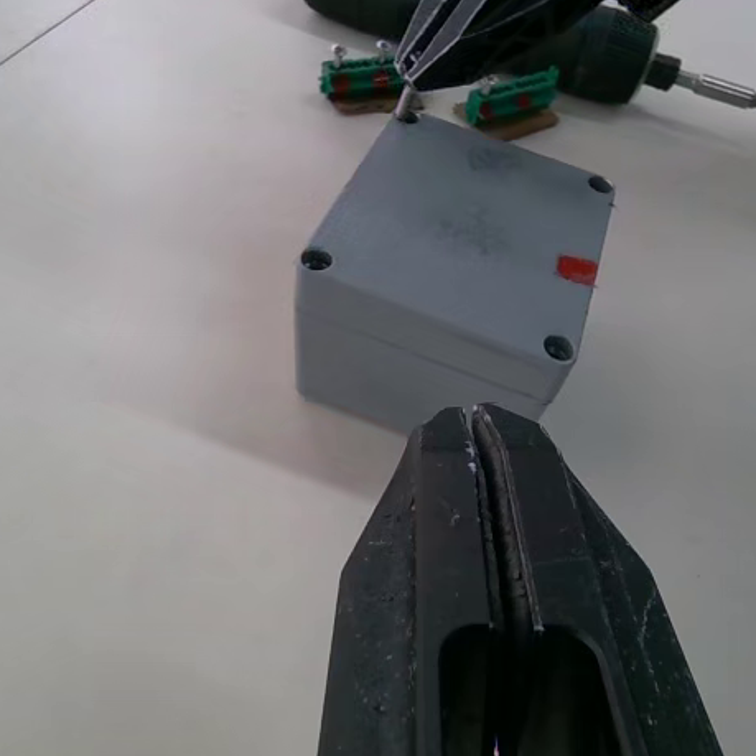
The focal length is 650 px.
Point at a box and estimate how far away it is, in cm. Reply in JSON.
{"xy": [373, 348], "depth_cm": 17.4}
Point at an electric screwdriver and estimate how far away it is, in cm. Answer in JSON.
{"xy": [606, 56], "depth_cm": 29.6}
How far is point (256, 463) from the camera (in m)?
0.19
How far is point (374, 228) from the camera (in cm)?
17.4
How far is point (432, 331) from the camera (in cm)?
16.2
